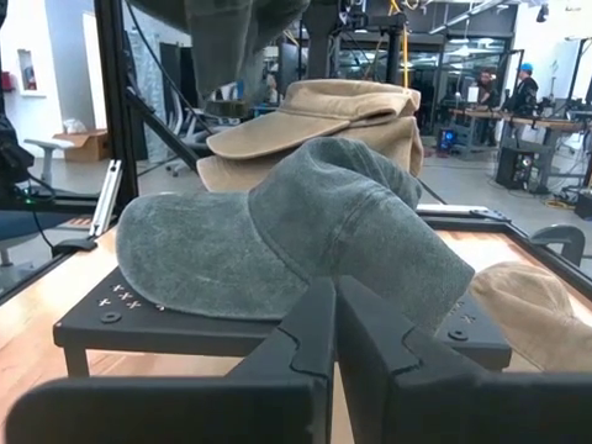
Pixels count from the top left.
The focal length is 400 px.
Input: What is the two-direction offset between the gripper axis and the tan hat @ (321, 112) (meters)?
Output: right 0.008, then up 0.025
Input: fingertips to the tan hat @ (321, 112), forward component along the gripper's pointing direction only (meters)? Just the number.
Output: 0.258
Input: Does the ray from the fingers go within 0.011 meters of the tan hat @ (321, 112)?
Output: No
